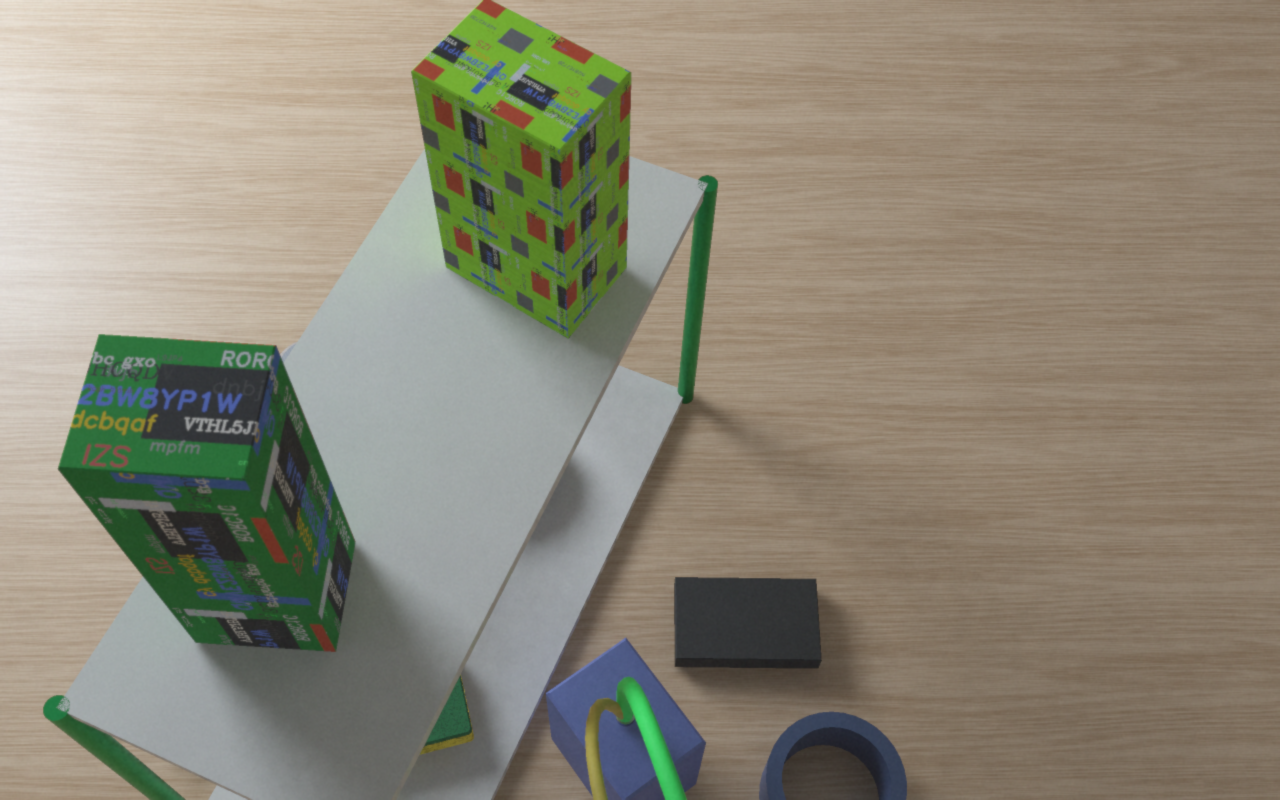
Query: Check whether the distance from the camera to the box at (x=527, y=163) is below 1000 millimeters.
(a) No
(b) Yes
Result: b
Query: Need the camera-distance difference: the spot at (x=459, y=768) minus the spot at (x=620, y=319).
(a) 135 millimeters
(b) 223 millimeters
Result: a
Query: Next, the distance between the spot at (x=683, y=345) and the box at (x=527, y=163).
(a) 269 millimeters
(b) 538 millimeters
(c) 380 millimeters
Result: c
Query: How far into the scene is the spot at (x=808, y=634), counting from the camera?
(a) 1539 millimeters
(b) 1013 millimeters
(c) 2339 millimeters
Result: b
Query: farther from camera: the spot at (x=630, y=660) or the spot at (x=683, y=345)?
(a) the spot at (x=683, y=345)
(b) the spot at (x=630, y=660)
Result: a
Query: Give me the range from the camera to the spot at (x=804, y=607).
(a) 626 millimeters
(b) 1023 millimeters
Result: b
Query: Find out if the spot at (x=557, y=626) is farther than 2000 millimeters from the camera
(a) Yes
(b) No
Result: b
